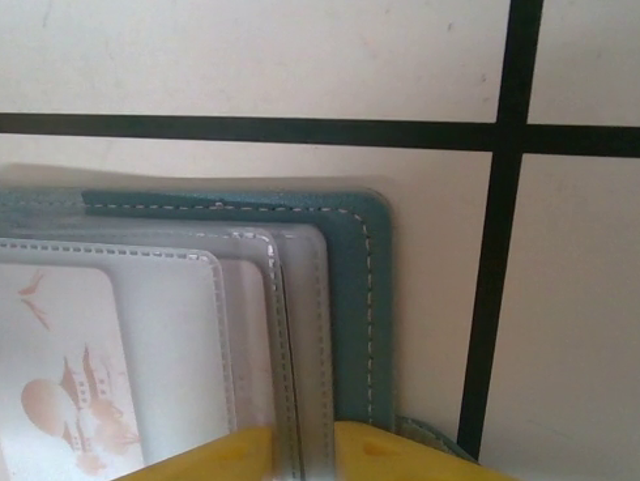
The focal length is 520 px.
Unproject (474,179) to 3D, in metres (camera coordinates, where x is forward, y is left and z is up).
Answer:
(0.076, -0.022, 0.009)

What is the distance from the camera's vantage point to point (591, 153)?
0.070 meters

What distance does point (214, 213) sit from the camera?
0.291 ft

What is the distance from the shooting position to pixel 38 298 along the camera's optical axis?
89 mm

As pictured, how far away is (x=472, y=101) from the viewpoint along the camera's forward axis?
73 mm

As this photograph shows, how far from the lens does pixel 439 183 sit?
7.8 centimetres

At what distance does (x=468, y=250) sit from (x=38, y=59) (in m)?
0.082

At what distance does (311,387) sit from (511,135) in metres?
0.050

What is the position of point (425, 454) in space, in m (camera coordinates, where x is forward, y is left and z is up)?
(0.075, -0.015, -0.031)

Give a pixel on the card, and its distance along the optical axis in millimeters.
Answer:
(18, 361), 93 millimeters

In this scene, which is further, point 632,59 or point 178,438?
point 178,438

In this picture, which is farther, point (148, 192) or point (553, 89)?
point (148, 192)

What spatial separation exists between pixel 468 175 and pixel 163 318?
5.4 centimetres

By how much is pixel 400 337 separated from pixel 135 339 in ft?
0.151

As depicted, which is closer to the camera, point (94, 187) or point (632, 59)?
point (632, 59)

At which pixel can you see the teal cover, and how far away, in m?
[365, 296], 0.083 m

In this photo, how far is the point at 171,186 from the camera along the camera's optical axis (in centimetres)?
9.1

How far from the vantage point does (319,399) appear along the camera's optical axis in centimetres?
8.7

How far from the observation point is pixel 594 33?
0.066 m
